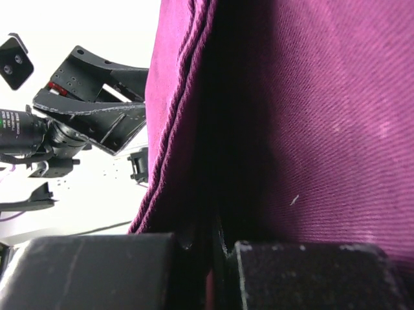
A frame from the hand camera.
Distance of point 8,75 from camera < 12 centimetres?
no
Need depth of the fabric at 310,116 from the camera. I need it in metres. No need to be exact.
0.07 metres or so.
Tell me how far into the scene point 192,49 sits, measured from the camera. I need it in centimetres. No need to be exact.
Roughly 8 centimetres.
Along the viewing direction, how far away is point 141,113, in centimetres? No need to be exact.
Roughly 27 centimetres.
